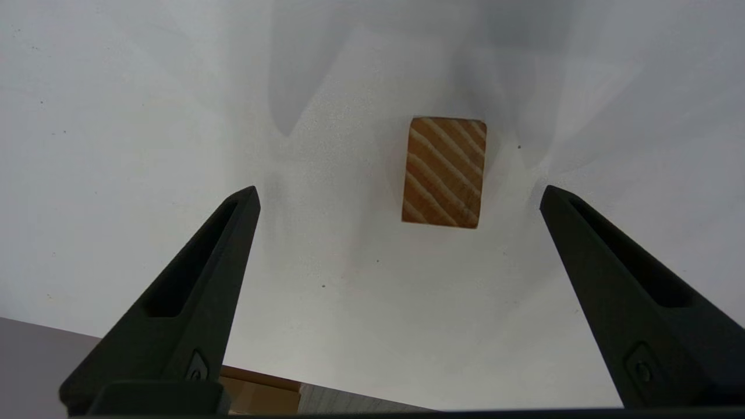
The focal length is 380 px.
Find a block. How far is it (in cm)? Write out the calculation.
Location: (446, 150)
Edges: (440, 225), (449, 118)
Size in the image = √((449 - 440)² + (225 - 118)²) = 107 px
True size ≈ 3.6 cm
Depth = focal length × true size / size in the image = 380 × 3.6 / 107 = 12.8 cm
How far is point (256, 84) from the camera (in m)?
0.123
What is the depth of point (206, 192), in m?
0.162
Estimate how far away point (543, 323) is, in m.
0.197
